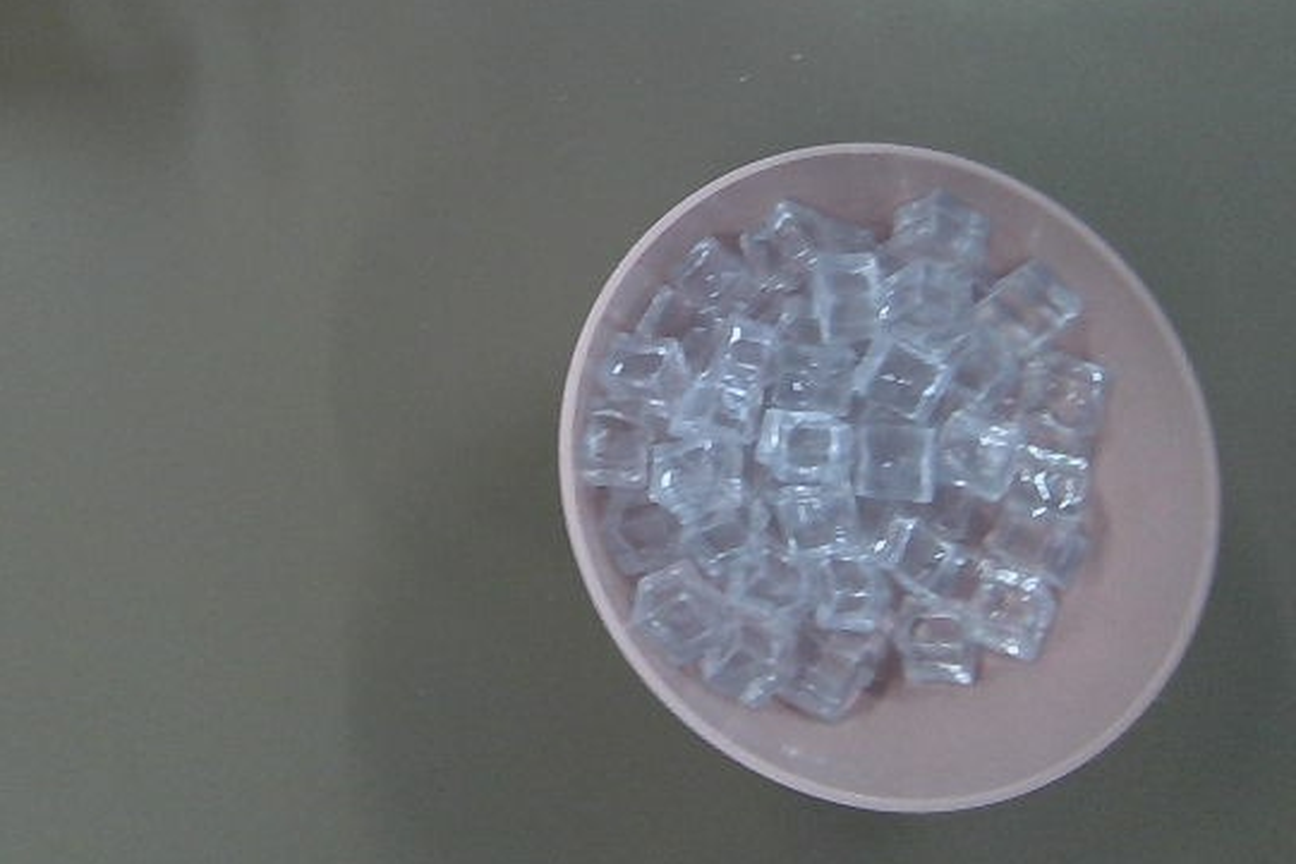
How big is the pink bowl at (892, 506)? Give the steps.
Actual size ≈ 19.8 cm
Opposite edges: (887, 147), (887, 810)
Size in the image = 810 − 147 = 663 px
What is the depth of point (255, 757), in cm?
39.8
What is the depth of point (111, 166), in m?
0.440
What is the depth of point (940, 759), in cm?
33.9
